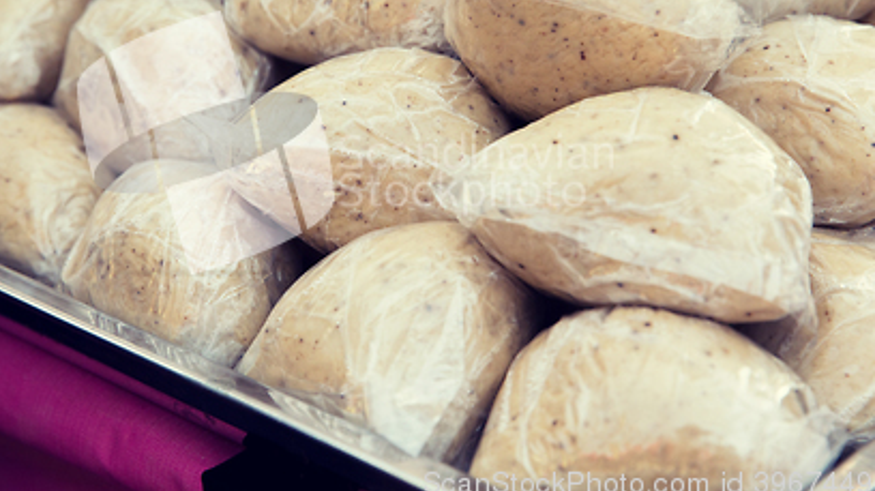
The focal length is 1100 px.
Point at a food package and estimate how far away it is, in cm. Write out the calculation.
Pixel: (646, 209)
Edges: (436, 187), (809, 234)
Size in pixels = √((809 − 436)² + (234 − 187)²) = 376 px
Actual size ≈ 13.0 cm
Distance = focal length × actual size / size in pixels = 1100 × 13.0 / 376 = 38.0 cm
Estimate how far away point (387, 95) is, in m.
0.456
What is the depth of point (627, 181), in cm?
37.7
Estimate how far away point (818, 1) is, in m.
0.467
